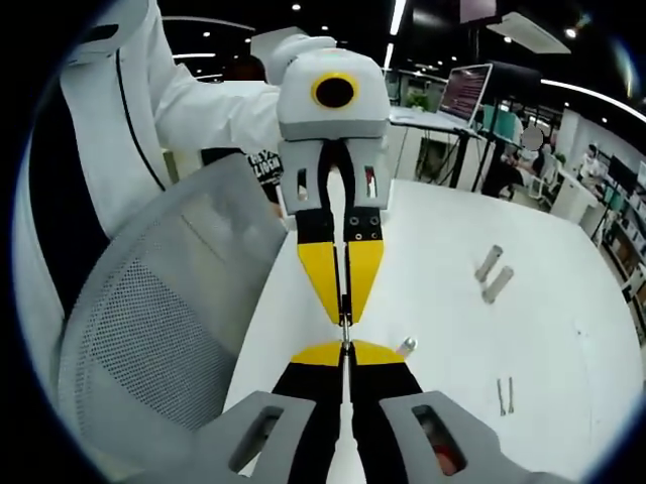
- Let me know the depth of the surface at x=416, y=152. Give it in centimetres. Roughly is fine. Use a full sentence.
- The z-distance from the camera to the surface at x=416, y=152 is 179cm.
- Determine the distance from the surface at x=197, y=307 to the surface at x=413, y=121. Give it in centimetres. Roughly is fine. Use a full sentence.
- The estimated distance from the surface at x=413, y=121 to the surface at x=197, y=307 is 66cm.
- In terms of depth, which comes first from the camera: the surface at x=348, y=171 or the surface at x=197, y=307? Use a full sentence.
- Of the surface at x=348, y=171 and the surface at x=197, y=307, the one in front from the camera's view is the surface at x=348, y=171.
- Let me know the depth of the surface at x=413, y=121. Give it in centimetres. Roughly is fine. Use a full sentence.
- The surface at x=413, y=121 appears at a camera distance of 51cm.
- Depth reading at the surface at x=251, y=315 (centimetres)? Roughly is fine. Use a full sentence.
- From the lens, the surface at x=251, y=315 is about 31cm away.
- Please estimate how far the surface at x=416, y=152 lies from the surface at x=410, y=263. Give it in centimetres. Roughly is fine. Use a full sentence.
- The straight-line distance between the surface at x=416, y=152 and the surface at x=410, y=263 is 184cm.
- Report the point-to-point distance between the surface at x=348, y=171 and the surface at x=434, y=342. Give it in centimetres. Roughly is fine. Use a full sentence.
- The segment joining the surface at x=348, y=171 and the surface at x=434, y=342 has a length of 22cm.
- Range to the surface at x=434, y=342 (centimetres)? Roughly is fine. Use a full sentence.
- Seen from the camera, the surface at x=434, y=342 lies at a depth of 23cm.
